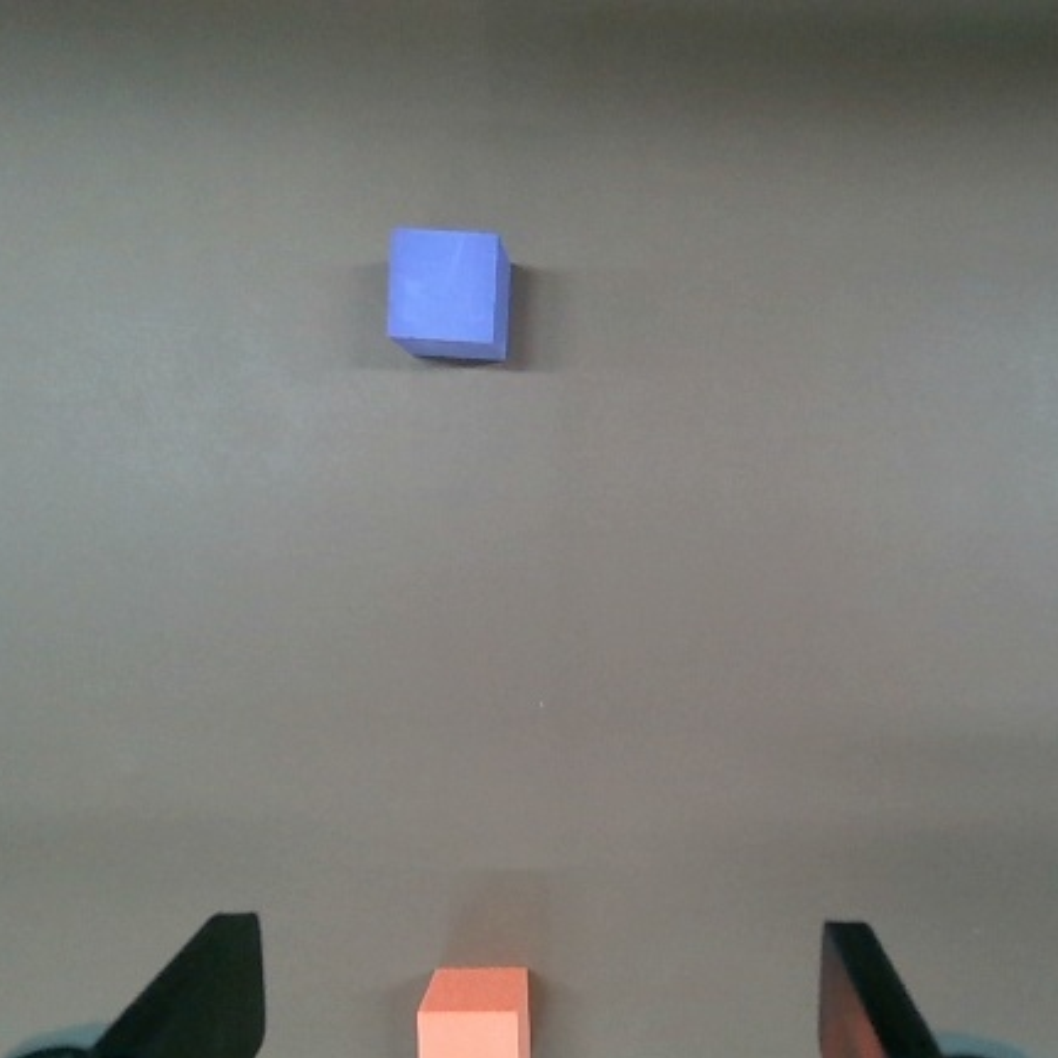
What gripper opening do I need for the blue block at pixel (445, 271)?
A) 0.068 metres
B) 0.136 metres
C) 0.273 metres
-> A)
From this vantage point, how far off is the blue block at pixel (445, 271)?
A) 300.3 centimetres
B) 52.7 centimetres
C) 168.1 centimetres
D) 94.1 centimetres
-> B)
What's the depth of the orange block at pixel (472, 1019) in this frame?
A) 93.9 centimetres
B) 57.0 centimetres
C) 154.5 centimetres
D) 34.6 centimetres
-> B)
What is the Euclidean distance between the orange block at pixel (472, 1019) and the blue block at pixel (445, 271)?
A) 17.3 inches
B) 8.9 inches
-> A)
